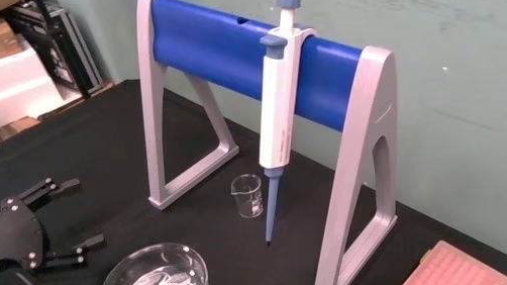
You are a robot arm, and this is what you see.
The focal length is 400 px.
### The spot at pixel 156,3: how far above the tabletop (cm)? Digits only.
26.2

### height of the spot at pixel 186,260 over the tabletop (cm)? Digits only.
10.6

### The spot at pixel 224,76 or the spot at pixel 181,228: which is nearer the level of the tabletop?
spot at pixel 181,228

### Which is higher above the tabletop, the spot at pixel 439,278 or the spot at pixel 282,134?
spot at pixel 282,134

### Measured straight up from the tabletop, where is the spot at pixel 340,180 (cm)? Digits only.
16.5

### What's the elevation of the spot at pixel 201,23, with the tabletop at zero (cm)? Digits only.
25.6

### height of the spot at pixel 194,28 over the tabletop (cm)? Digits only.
24.9

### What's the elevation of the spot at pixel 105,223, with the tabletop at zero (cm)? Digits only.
0.0

